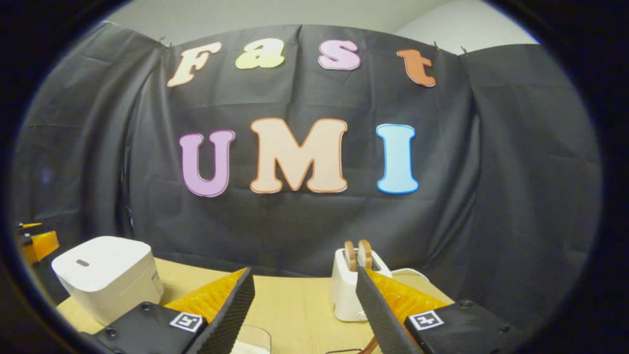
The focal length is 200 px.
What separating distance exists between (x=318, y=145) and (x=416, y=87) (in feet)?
2.093

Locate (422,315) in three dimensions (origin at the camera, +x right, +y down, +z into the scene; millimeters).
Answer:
(52, 71, 60)

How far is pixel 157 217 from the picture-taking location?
2.190 feet

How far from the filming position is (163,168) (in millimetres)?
719

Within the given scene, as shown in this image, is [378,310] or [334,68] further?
[334,68]

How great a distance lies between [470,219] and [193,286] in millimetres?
1204

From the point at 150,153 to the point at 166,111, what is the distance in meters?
0.254

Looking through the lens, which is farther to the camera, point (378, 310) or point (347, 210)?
point (347, 210)

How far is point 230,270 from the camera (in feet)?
2.413

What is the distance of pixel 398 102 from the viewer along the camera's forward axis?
81.5cm

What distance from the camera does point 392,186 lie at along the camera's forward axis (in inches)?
30.74

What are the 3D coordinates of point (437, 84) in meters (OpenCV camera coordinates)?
(0.667, -0.583, 0.820)

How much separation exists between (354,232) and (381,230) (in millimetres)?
118

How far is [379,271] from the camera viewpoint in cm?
41.4

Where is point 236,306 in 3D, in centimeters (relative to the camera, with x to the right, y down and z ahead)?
(-4.6, 8.6, 8.7)

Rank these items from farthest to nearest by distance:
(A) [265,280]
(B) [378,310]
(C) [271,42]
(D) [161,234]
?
(C) [271,42] > (D) [161,234] > (A) [265,280] > (B) [378,310]

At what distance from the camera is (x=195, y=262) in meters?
0.712

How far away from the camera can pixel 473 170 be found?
749 mm

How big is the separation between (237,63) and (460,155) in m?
1.177

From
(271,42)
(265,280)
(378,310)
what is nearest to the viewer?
(378,310)

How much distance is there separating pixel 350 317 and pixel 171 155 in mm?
974

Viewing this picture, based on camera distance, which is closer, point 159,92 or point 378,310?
point 378,310

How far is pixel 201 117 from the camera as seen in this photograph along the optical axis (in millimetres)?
742
